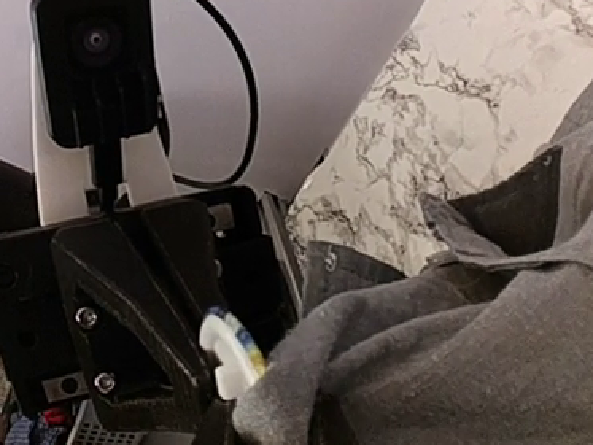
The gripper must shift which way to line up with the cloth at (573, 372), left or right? Right.
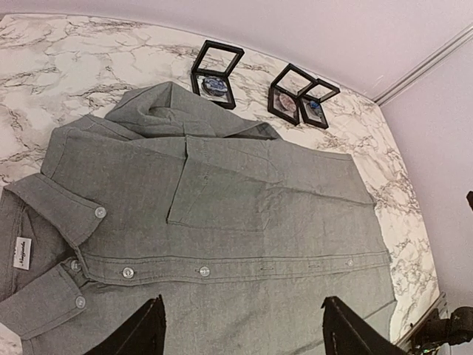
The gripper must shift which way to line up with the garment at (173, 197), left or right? Left.
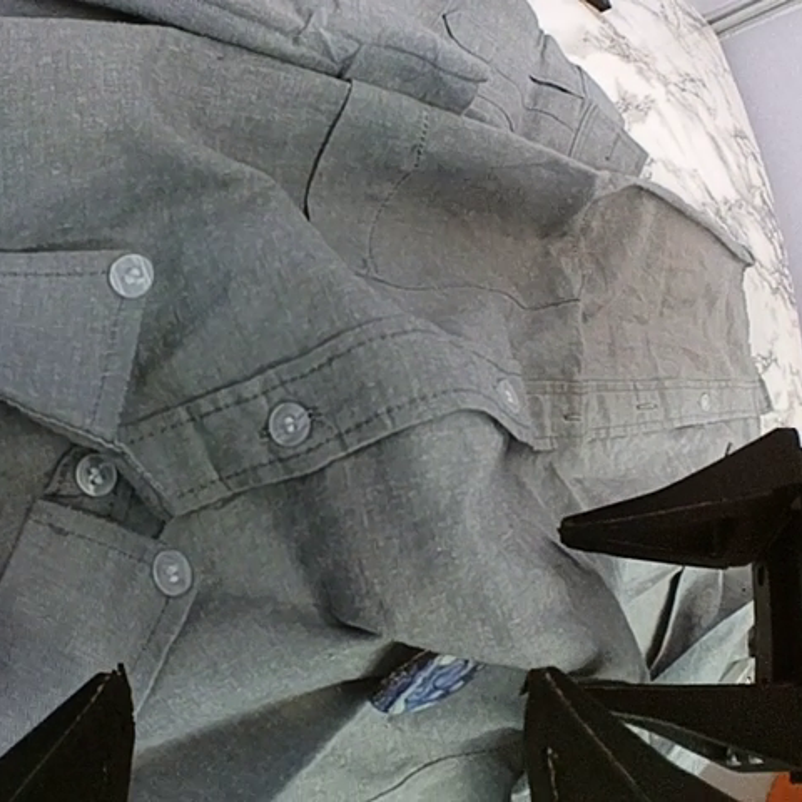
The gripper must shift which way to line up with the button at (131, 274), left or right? Left.
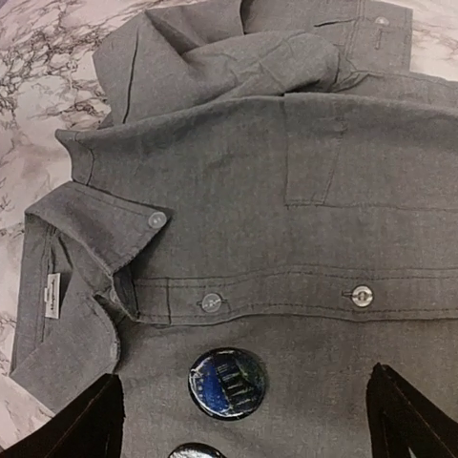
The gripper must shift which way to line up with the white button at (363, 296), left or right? Right.
